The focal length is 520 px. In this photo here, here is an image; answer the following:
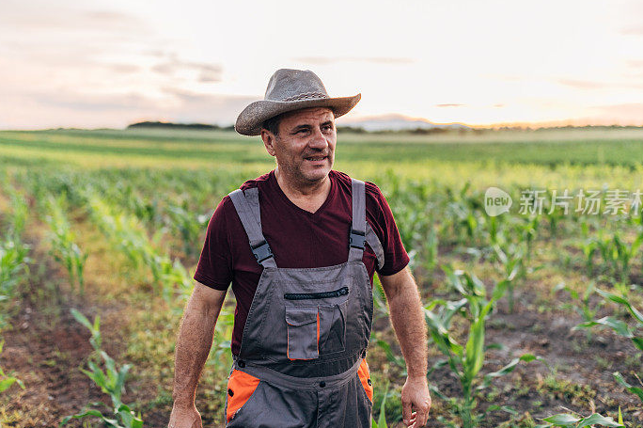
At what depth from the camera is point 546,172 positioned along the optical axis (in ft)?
56.6

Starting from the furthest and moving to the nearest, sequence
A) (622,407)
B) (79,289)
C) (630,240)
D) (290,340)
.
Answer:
(630,240)
(79,289)
(622,407)
(290,340)

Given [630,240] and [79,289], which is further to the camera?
[630,240]

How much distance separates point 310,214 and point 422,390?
0.93 metres

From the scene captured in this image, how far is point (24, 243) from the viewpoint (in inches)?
394

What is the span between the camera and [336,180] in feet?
6.88

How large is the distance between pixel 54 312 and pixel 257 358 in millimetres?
5101

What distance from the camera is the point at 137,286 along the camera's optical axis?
687 cm

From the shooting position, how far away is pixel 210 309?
2013 mm

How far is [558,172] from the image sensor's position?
17044 millimetres

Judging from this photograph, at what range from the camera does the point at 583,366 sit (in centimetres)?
448

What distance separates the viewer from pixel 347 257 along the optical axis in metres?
1.97

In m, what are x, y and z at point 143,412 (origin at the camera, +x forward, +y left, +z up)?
(3.97, 1.34, -1.49)

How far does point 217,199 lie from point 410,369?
13.0 m

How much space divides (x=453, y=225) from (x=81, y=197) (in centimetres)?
917

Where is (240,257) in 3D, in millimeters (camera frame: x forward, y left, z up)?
(1915, 297, -157)

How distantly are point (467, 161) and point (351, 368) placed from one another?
24.6 meters

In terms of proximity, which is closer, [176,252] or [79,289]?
[79,289]

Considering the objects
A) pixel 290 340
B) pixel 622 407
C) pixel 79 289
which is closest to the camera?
pixel 290 340

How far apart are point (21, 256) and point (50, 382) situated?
1859 millimetres

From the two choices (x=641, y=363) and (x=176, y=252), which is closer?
(x=641, y=363)

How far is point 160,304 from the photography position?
6209 mm

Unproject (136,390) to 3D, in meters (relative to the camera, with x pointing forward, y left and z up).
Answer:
(4.29, 1.50, -1.44)
